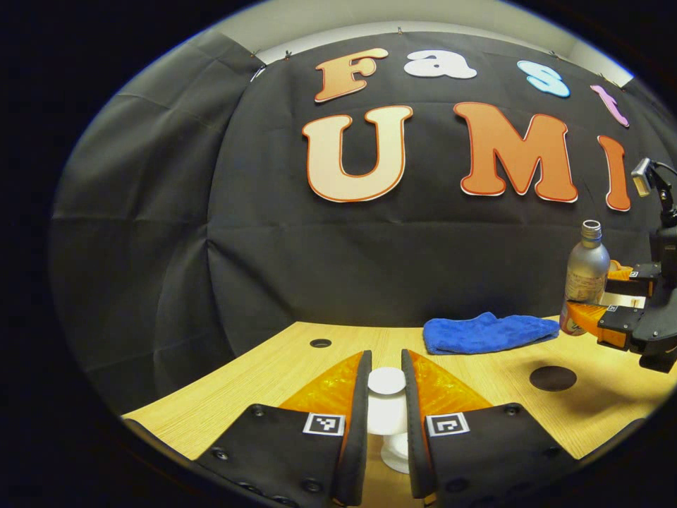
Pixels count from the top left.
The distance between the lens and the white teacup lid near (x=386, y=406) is 3.2 inches.
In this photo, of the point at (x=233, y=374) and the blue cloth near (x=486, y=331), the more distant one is the blue cloth near (x=486, y=331).
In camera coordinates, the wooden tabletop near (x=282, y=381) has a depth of 13.5 inches.
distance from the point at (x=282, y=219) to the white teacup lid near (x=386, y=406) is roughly 24.4 inches
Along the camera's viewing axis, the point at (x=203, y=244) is 24.2 inches out.
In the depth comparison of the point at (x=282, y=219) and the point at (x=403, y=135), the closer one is the point at (x=403, y=135).
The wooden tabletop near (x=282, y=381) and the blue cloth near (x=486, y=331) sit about 18.2 inches from each other.
